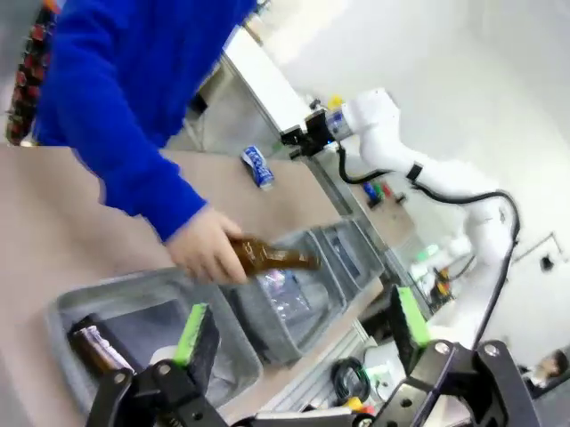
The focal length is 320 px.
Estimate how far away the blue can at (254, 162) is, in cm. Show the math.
True size ≈ 13.9 cm
Edge pixels: (246, 147), (269, 187)
Apparent size = sqrt((269 - 246)^2 + (187 - 147)^2) = 46 px
Depth = focal length * true size / apparent size = 320 * 13.9 / 46 = 96.7 cm
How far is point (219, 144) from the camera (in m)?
2.396
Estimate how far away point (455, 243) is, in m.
2.025
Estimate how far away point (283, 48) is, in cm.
213.6
